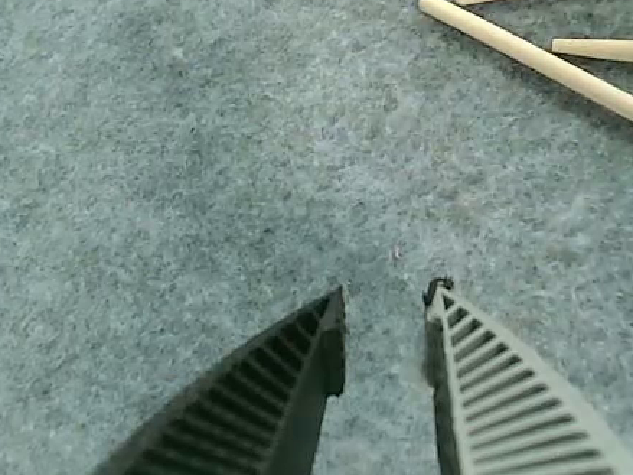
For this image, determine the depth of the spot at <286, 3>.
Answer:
Roughly 8.1 inches from the viewpoint.
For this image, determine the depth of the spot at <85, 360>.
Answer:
Roughly 7.5 inches from the viewpoint.
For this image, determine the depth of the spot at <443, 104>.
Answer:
Roughly 7.1 inches from the viewpoint.
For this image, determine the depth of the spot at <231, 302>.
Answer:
Roughly 7.2 inches from the viewpoint.
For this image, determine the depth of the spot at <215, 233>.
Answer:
Roughly 7.5 inches from the viewpoint.
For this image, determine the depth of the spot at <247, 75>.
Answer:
Roughly 8.0 inches from the viewpoint.
